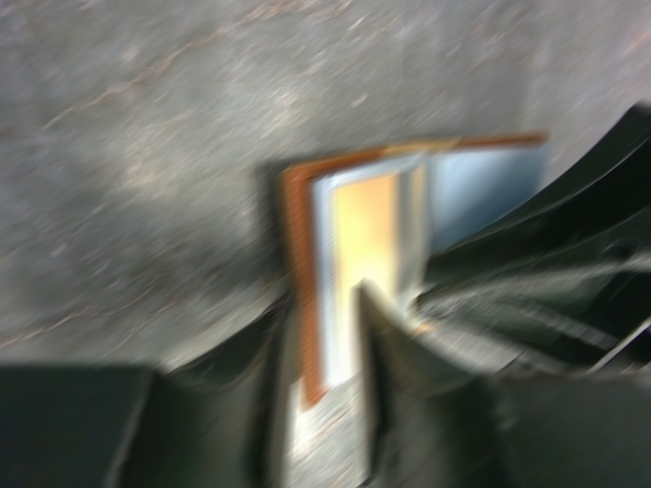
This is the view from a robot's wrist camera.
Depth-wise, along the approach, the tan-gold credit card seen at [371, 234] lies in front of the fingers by 1 inch.
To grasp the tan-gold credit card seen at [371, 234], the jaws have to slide right.
